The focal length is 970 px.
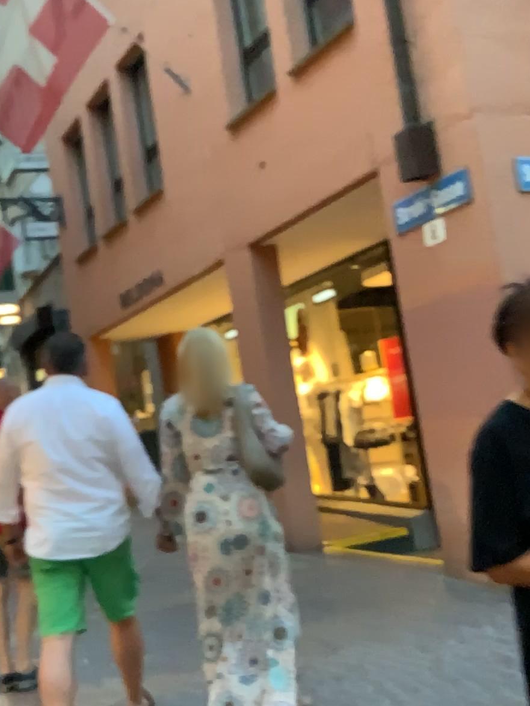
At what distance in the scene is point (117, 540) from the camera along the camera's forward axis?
12.7 feet

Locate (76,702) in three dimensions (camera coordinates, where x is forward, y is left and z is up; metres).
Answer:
(4.52, 0.89, -1.66)

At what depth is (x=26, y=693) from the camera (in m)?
4.84

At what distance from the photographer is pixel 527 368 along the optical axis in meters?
2.07

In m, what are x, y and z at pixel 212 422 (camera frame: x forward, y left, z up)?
(3.93, 0.22, -0.28)

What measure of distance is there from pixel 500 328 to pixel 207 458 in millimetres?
1995

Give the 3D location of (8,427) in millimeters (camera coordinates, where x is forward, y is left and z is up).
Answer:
(3970, 1064, -308)

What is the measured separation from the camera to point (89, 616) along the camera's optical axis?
159 inches

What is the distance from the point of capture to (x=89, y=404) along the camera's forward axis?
3916 millimetres

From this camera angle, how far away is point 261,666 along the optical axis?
3681 millimetres

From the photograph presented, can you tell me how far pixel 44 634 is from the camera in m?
3.82

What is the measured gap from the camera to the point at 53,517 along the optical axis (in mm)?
3870

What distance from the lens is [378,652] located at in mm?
4783
